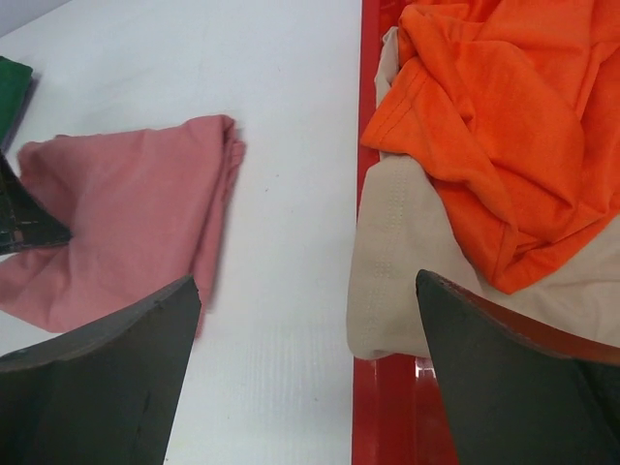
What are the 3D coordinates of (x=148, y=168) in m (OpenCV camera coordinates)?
(-0.165, -0.068, 0.382)

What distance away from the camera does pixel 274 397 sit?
11.06 inches

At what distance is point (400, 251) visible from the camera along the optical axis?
0.184 metres

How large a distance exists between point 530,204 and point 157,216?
30.9cm

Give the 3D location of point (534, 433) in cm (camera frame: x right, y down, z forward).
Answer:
(4.4, 3.9, 7.3)

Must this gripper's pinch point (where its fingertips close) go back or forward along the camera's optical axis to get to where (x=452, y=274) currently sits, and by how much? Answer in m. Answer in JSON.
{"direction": "forward", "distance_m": 0.030}

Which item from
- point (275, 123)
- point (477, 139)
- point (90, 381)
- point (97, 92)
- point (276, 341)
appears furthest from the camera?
point (97, 92)

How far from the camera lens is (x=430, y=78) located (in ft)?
0.791

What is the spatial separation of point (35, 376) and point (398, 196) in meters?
0.169

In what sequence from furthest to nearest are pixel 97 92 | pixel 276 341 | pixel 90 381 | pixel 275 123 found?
pixel 97 92 → pixel 275 123 → pixel 276 341 → pixel 90 381

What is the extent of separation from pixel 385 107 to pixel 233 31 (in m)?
0.306

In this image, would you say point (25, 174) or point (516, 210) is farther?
point (25, 174)

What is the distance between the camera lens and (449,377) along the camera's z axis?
0.118m

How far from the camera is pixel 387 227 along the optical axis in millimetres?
193

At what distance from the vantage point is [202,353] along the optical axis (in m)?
0.313

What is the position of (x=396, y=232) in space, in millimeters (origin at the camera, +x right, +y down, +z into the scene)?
(43, -1, 190)

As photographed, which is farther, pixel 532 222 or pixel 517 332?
pixel 532 222

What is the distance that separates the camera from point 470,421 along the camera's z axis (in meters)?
0.102

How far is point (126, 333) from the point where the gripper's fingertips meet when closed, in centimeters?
7.3

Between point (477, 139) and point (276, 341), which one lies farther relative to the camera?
point (276, 341)

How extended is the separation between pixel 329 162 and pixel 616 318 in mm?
222

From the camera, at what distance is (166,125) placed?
427 millimetres

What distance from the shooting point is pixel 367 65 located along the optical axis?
0.242 metres

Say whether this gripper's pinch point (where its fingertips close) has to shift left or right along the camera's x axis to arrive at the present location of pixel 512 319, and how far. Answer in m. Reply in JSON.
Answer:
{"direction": "right", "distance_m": 0.053}

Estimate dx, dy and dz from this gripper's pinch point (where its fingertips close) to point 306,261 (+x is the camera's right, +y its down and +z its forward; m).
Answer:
(-0.002, 0.003, 0.155)

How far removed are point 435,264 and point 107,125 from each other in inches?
18.02

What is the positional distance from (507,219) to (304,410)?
0.619 ft
